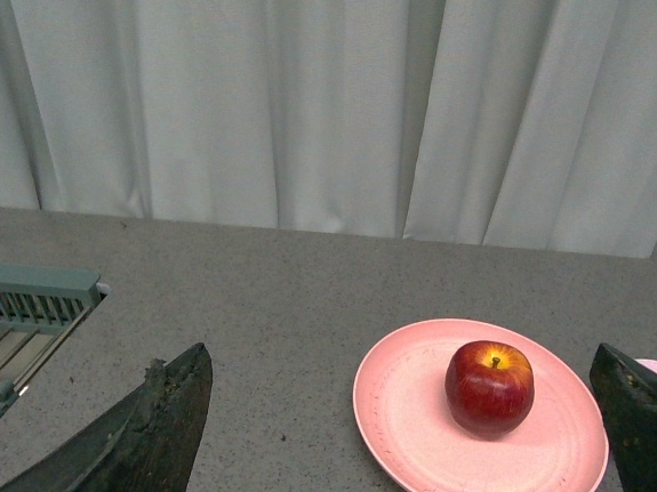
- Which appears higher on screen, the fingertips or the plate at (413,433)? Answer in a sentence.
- In the photo, the fingertips appear higher than the plate at (413,433).
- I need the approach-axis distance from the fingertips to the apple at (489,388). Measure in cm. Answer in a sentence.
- To be level with the apple at (489,388), the gripper must still advance 20 centimetres.
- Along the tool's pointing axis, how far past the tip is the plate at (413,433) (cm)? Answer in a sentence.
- To be level with the plate at (413,433), the gripper must still advance 21 centimetres.
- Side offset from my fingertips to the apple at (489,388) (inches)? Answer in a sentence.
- Lining my fingers up with the apple at (489,388) takes a sideways move of 4 inches right.
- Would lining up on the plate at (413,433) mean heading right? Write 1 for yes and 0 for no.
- 1
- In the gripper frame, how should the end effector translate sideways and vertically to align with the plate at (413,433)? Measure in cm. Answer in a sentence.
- The sideways and vertical offset from the gripper's axis to the plate at (413,433) is 4 centimetres right and 27 centimetres down.
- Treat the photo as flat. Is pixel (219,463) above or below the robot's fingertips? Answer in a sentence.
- Pixel (219,463) appears below the robot's fingertips in the photo.
